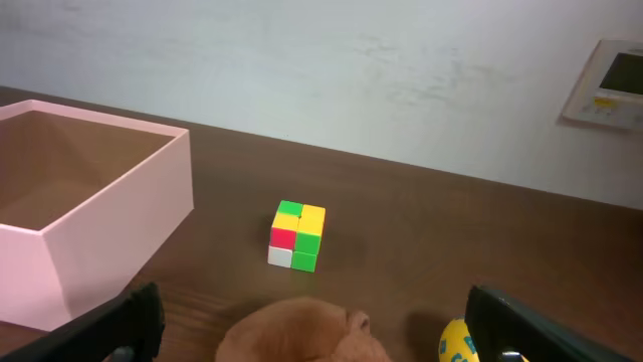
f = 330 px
From what you can see, is the multicolour cube at [297, 224] too wide to fit between fingers opened to 90 mm? Yes or no?
no

In this photo, would you say the multicolour cube at [297, 224] is down or up from the brown plush animal?
up

To reach where the multicolour cube at [297, 224] sits, must the brown plush animal move closer to the camera or farther from the camera?
farther

